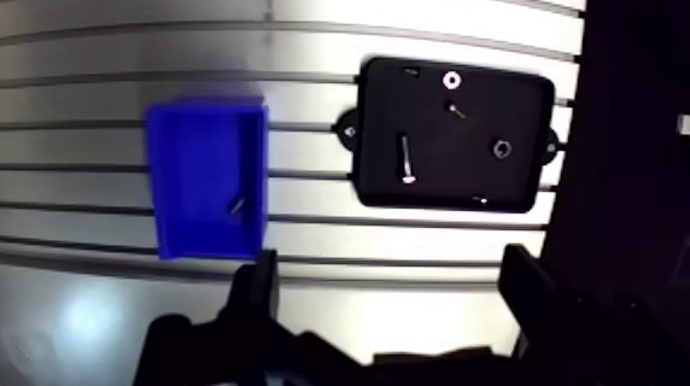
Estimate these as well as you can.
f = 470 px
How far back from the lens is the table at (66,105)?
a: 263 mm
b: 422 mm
b
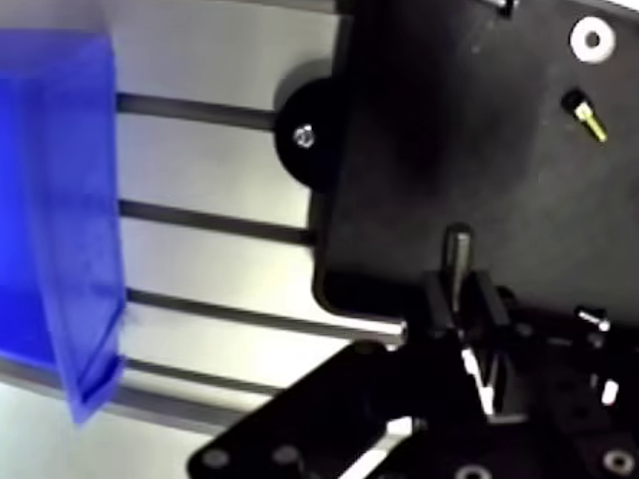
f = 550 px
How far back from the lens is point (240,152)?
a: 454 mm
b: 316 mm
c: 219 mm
c
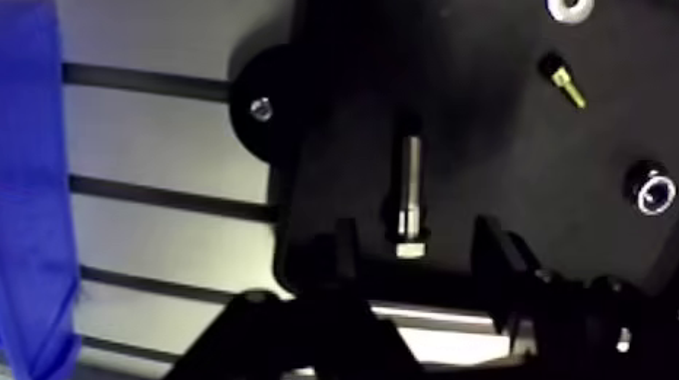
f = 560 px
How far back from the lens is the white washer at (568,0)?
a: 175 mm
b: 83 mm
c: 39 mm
a
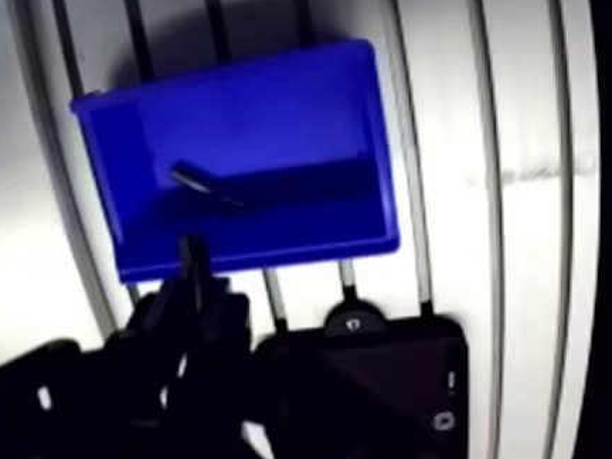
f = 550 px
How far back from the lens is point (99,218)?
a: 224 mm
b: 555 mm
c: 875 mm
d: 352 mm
d
